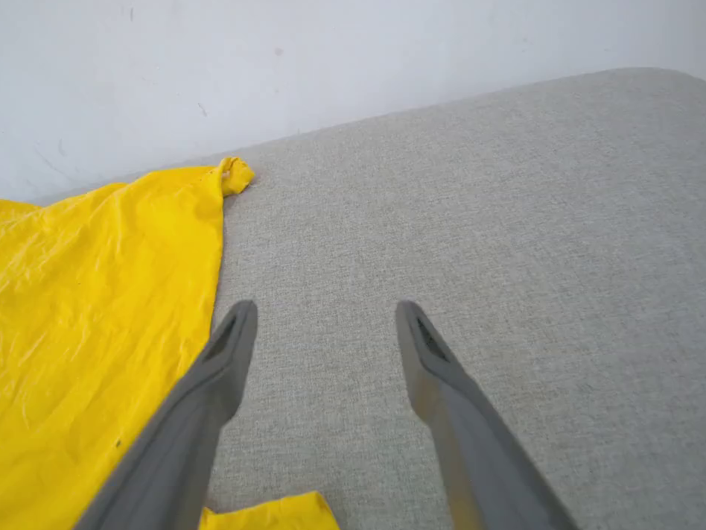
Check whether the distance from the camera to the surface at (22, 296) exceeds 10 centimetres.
yes
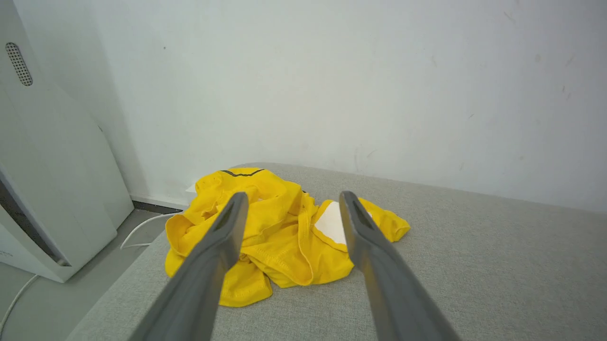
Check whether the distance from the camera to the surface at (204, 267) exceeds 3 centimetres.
yes
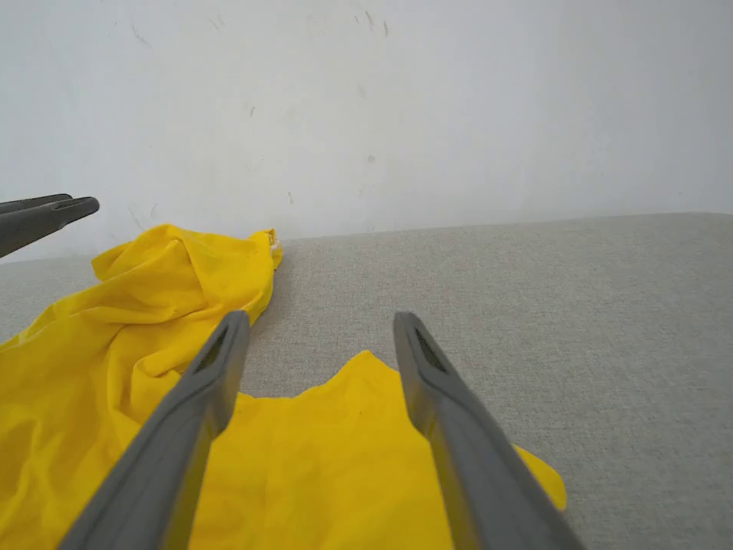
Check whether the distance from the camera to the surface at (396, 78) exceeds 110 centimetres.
no
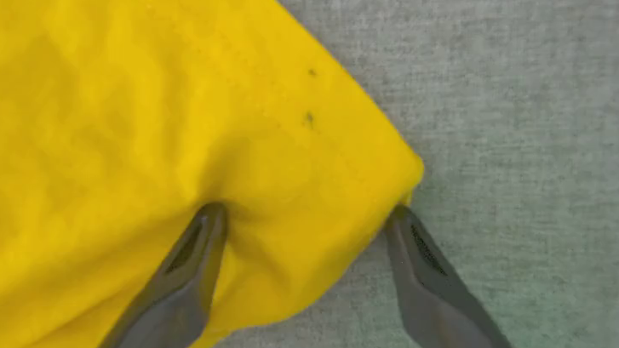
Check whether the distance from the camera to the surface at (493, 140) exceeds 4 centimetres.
yes
